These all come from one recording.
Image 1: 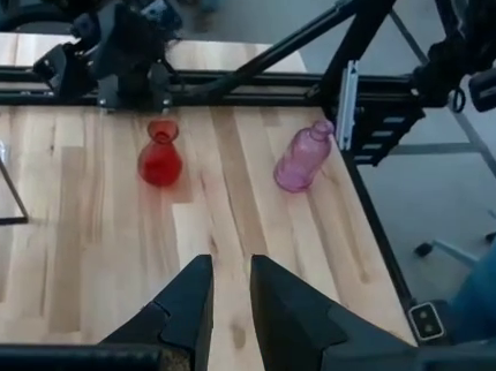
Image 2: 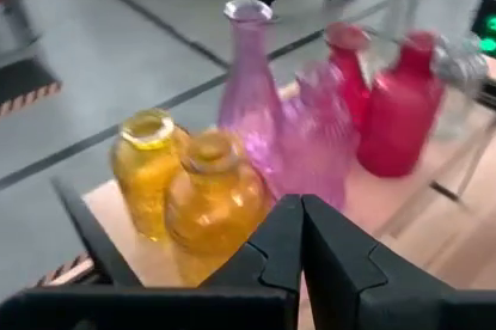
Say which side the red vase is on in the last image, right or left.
right
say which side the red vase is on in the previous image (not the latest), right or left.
left
